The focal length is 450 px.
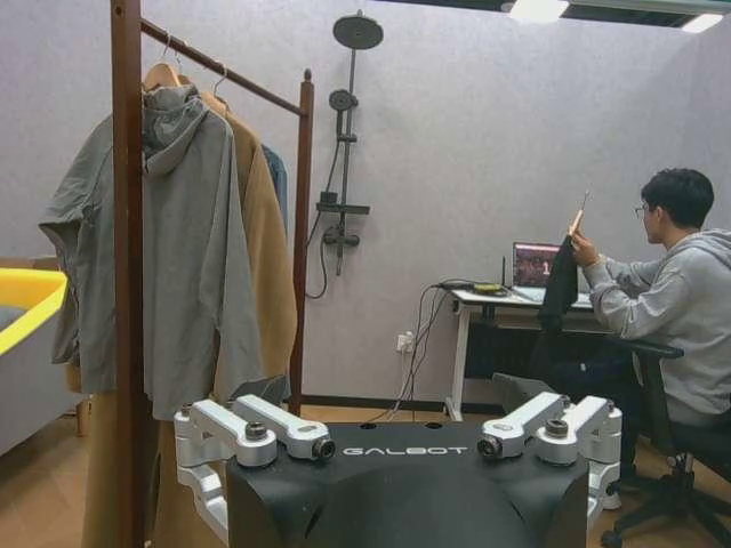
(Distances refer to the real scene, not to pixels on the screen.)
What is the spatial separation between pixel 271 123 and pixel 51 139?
1.195 metres

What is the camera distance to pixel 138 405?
88.7 centimetres

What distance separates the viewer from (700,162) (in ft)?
7.555

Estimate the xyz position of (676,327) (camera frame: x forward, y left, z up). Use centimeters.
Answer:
(147.1, -101.7, -15.1)

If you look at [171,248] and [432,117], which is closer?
[171,248]

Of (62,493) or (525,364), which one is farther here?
(525,364)

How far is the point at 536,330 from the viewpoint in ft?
6.677

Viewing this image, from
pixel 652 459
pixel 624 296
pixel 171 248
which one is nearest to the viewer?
pixel 171 248

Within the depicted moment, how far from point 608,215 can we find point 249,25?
2173 mm

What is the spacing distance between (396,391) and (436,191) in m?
1.140

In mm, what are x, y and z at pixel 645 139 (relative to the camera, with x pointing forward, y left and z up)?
(2445, -1523, 774)

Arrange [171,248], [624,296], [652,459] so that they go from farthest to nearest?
[652,459]
[624,296]
[171,248]

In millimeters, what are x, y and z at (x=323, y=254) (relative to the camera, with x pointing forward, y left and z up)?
(2459, 236, 147)

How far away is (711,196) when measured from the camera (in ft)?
4.908

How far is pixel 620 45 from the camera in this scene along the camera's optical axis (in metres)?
2.378

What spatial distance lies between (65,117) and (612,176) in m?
3.034

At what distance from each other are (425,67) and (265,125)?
894 mm

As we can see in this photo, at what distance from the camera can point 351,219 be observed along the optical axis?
244.7 centimetres

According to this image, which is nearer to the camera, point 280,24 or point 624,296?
point 624,296

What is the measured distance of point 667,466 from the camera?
2047 mm

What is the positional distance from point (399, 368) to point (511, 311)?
767mm

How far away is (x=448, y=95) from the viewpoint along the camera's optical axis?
7.820 feet

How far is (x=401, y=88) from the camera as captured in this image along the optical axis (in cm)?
237.2
